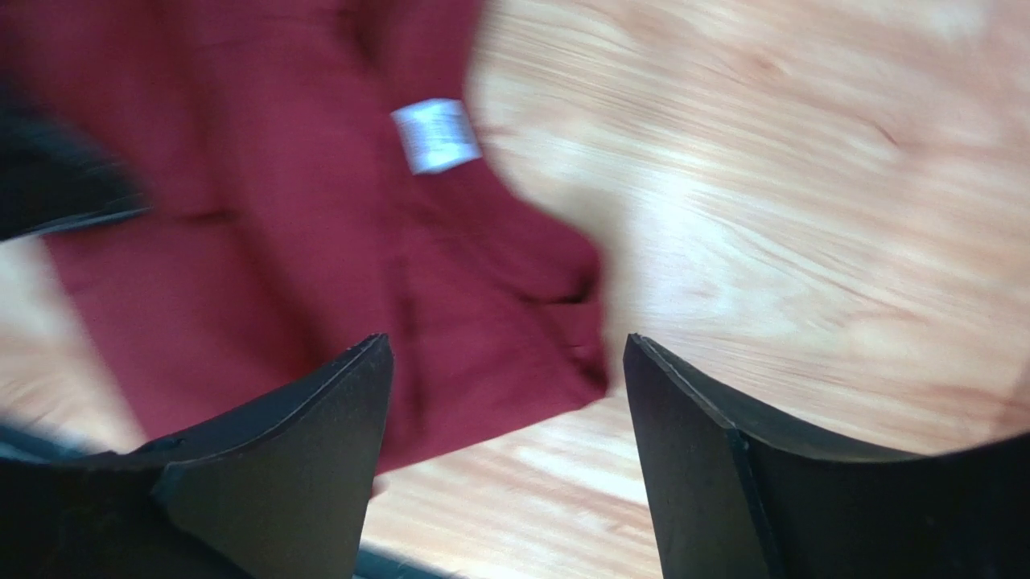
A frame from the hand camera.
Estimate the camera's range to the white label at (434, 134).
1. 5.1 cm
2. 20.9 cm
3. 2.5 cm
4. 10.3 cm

2

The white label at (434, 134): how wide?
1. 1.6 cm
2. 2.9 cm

2

